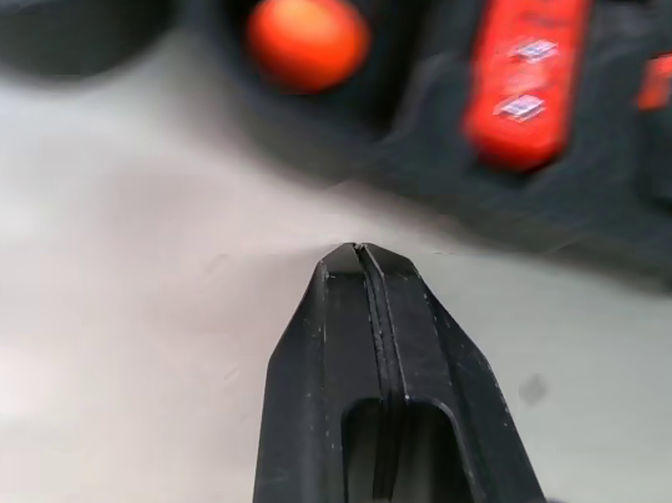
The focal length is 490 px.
Estimate the distance between the camera and the spot at (609,29). about 102 mm
The spot at (350,11) is how far from the camera? about 93 mm
distance camera the spot at (178,177) about 100 mm
is the spot at (266,174) further away than 200 mm from cam no
What's the distance from my viewpoint to the spot at (126,209)? about 97 mm
Depth estimate for the spot at (256,191), please. about 102 mm
